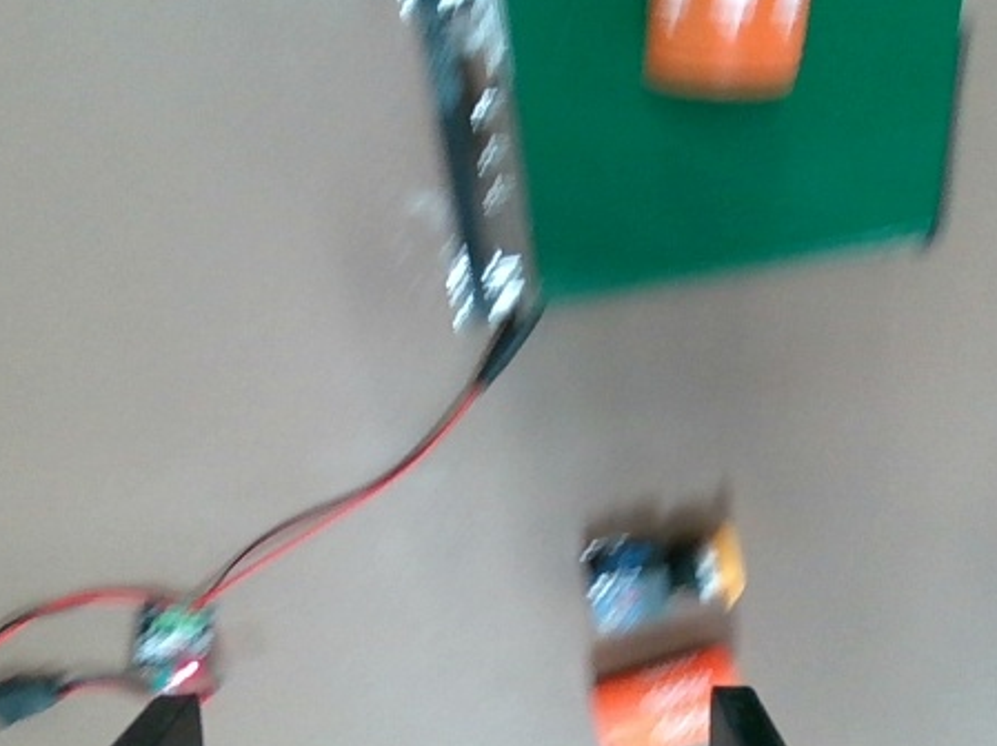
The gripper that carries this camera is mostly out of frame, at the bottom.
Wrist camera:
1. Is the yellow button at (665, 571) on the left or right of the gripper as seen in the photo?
right
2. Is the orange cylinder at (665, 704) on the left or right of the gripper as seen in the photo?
right
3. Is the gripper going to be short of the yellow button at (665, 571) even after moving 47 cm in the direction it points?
nope
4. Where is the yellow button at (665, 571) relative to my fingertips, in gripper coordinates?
right: 0.085 m / down: 0.055 m / forward: 0.265 m
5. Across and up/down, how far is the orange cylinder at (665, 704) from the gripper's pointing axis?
right: 0.091 m / down: 0.139 m
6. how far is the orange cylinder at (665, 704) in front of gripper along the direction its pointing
about 0.294 m
